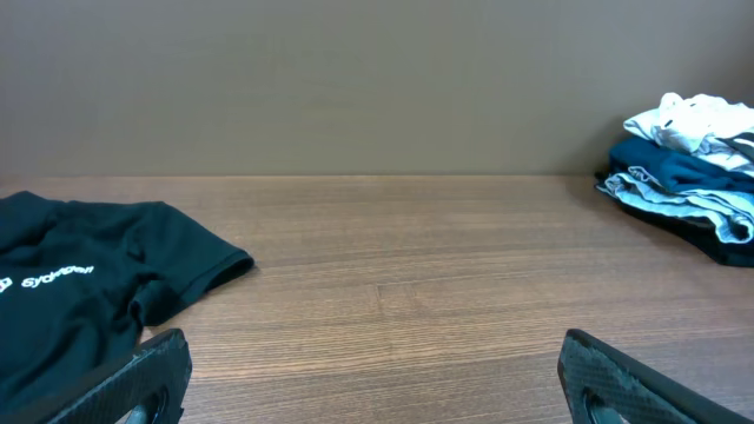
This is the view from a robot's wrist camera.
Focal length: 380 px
1. Question for the scene: gripper goes 17in ahead in its facing direction — is the shirt near 83,283 still beyond it? True or false?
false
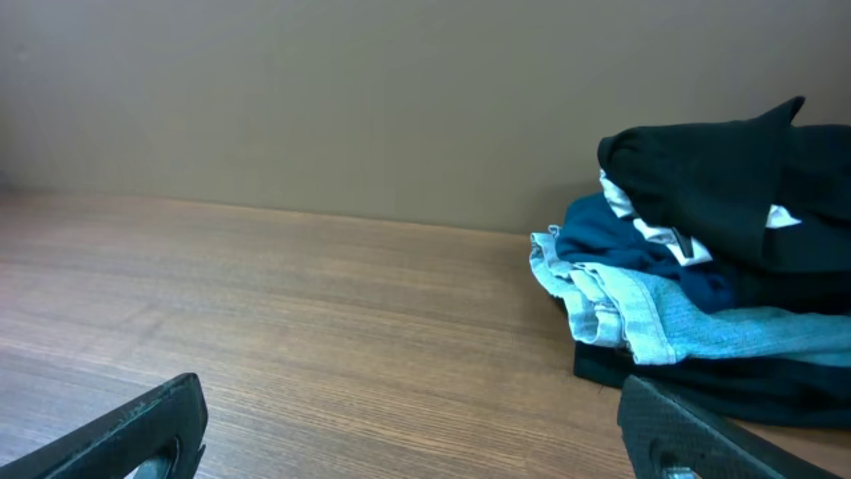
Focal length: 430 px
2. Question for the scene: gripper goes 6in ahead in its facing direction — is the black shirt near 725,168 still beyond it? True or false?
true
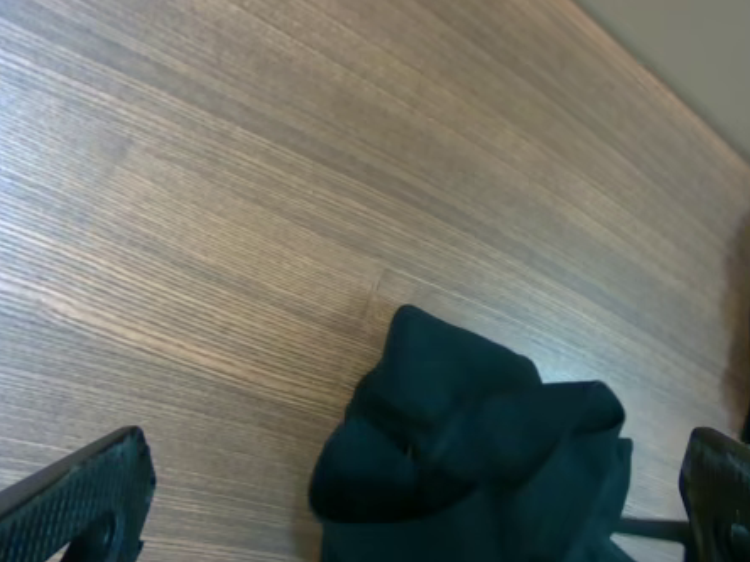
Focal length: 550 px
3. Question for the scene: gripper goes 10in ahead in its facing direction — is the shirt near 470,446 still beyond it? True or false?
false
